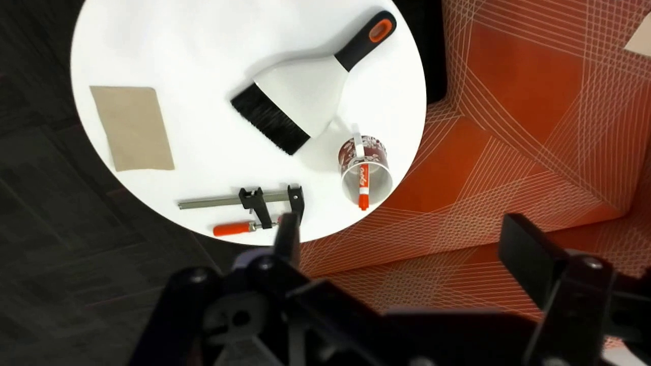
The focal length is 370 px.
<question>Quick one: depth of the orange marker at (364, 187)?
1: 58.8 centimeters 2: 117.8 centimeters</question>
<answer>1</answer>
<question>Is the spot at pixel (596, 303) farther from the camera than the spot at pixel (632, 249), or is it the other way around?
1: the spot at pixel (632, 249) 2: the spot at pixel (596, 303)</question>
<answer>1</answer>
<question>At what distance from the camera does the spot at pixel (567, 137) appear?
1: 48.0 centimeters 2: 103.0 centimeters</question>
<answer>2</answer>
<question>Depth of the spot at pixel (624, 72) from the viewer?
1: 238.2 centimeters 2: 91.7 centimeters 3: 384.0 centimeters 4: 147.8 centimeters</question>
<answer>2</answer>
<question>From this vantage point, how far off is the spot at pixel (72, 299)?
1: 483.6 centimeters 2: 204.6 centimeters 3: 314.6 centimeters 4: 743.5 centimeters</question>
<answer>2</answer>
<question>Quick one: depth of the spot at pixel (396, 221)?
1: 205.0 centimeters 2: 120.1 centimeters</question>
<answer>2</answer>
<question>depth of the spot at pixel (277, 36)
1: 84.5 centimeters 2: 56.7 centimeters</question>
<answer>2</answer>
